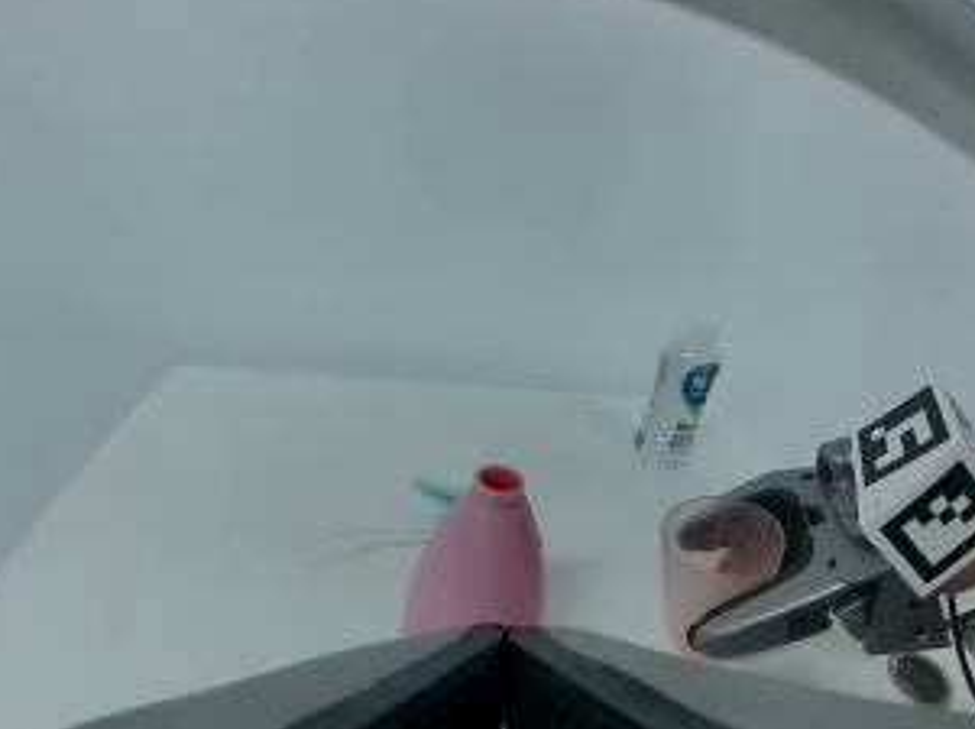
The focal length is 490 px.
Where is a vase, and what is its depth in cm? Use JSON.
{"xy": [481, 555], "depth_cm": 23.4}
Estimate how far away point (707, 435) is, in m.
0.660
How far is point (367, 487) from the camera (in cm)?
44.6
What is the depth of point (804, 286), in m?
0.748
